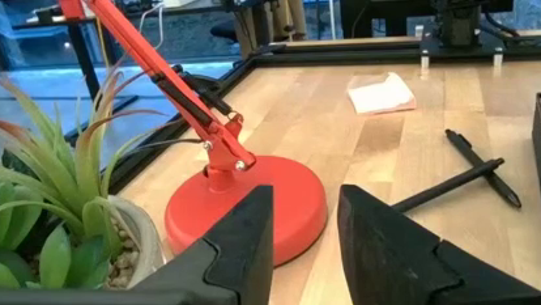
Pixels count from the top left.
Question: left or right: which way does the red desk lamp near (209, 198) go to reach the black pen near (461, 143)? Format: JSON
Answer: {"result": "right"}

Question: Take the black pen near (461, 143) as the reference point: in the frame, is the red desk lamp near (209, 198) up or down from it? Format: JSON
Answer: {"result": "down"}

